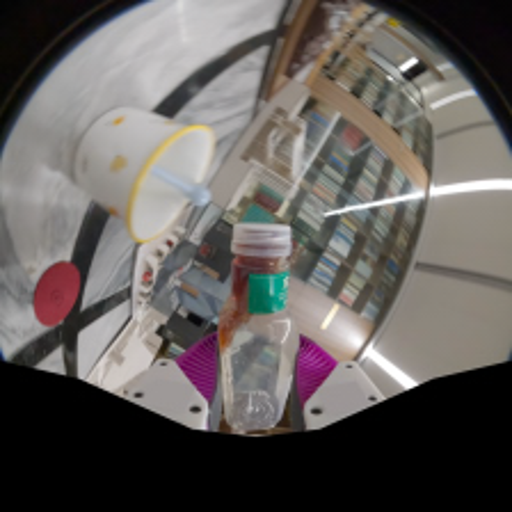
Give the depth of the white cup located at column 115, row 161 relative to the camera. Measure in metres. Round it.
The depth is 0.09 meters.
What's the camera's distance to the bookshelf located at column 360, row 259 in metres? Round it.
Its depth is about 2.28 meters.
